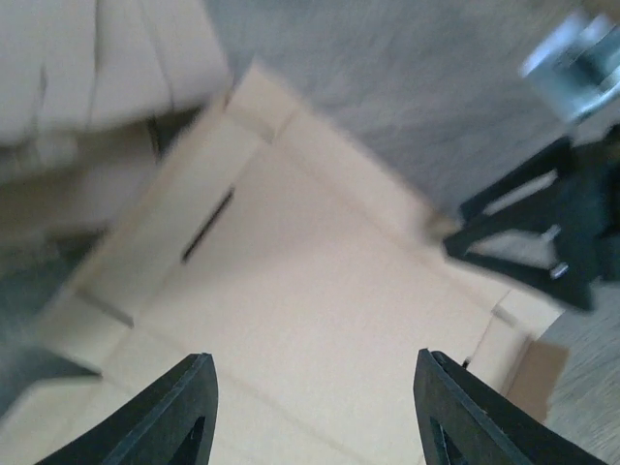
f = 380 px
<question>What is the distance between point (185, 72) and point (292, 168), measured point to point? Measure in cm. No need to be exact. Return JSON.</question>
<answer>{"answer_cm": 9}</answer>
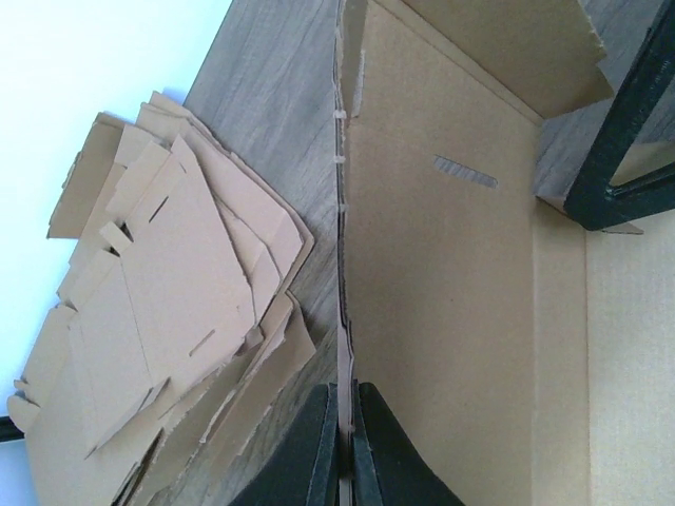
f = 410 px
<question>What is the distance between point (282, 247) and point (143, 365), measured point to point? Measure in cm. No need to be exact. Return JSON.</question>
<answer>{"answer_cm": 25}</answer>
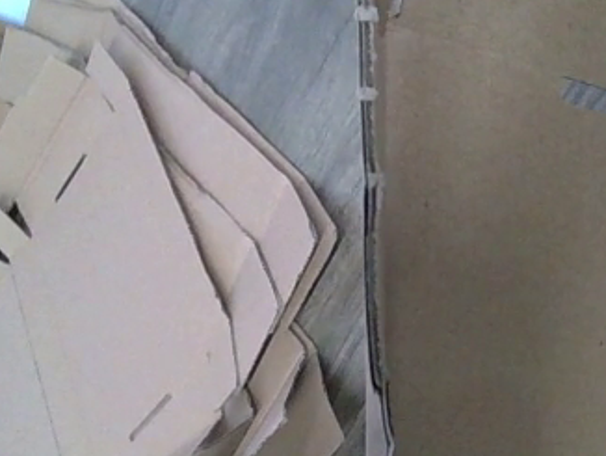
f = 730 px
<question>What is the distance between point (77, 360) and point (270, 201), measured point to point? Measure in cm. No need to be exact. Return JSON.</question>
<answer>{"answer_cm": 20}</answer>
